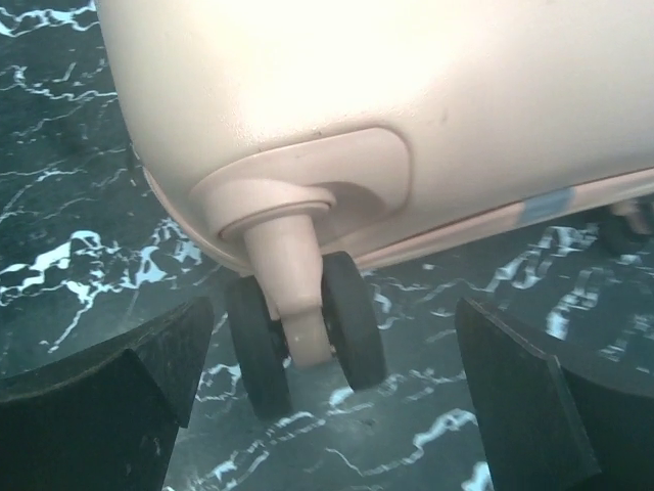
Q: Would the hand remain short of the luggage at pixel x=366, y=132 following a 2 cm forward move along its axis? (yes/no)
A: Yes.
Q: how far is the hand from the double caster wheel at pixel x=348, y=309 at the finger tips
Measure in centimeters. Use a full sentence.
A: The separation between the fingertips and the double caster wheel at pixel x=348, y=309 measures 0.6 cm.
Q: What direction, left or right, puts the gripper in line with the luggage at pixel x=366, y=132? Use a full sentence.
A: The side of the gripper that the luggage at pixel x=366, y=132 is on is the right.
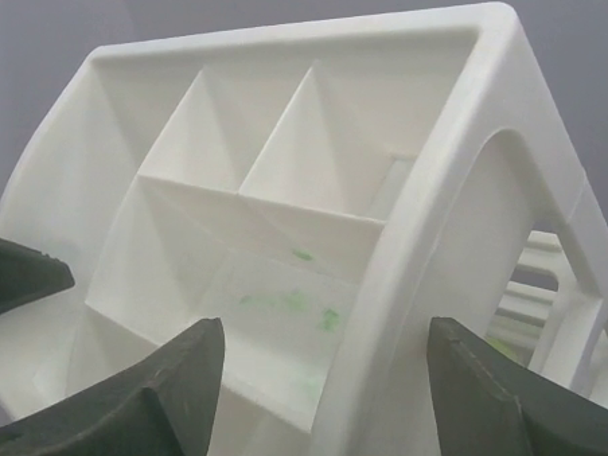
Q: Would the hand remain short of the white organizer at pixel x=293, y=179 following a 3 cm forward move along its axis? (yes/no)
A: Yes.
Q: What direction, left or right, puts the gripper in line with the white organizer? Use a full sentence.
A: The side of the gripper that the white organizer is on is the left.
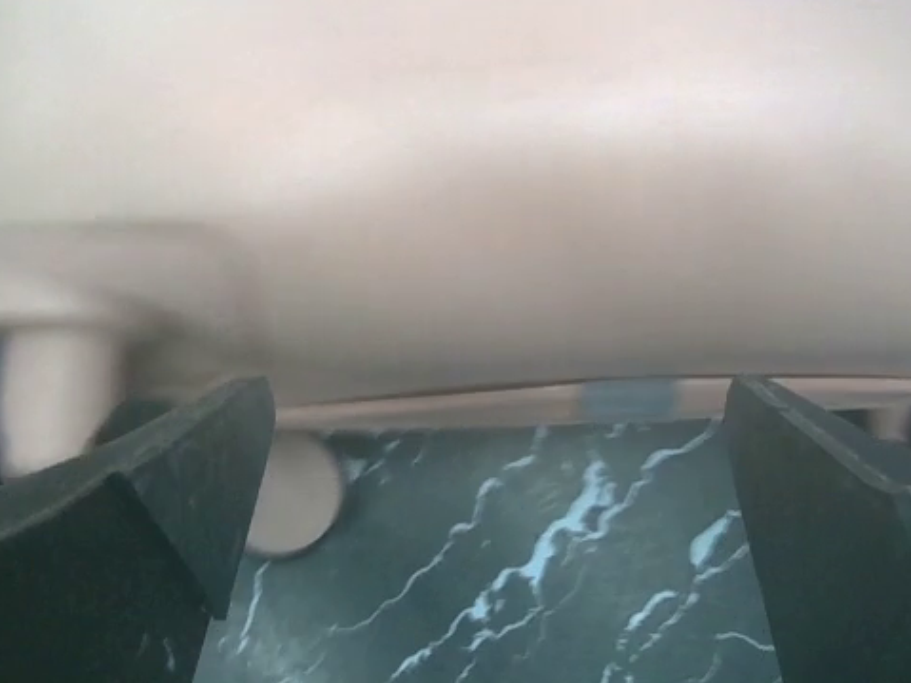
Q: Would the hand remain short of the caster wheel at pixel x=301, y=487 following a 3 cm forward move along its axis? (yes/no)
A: Yes.
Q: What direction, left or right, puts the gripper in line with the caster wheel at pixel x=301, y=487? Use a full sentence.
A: The side of the gripper that the caster wheel at pixel x=301, y=487 is on is the left.
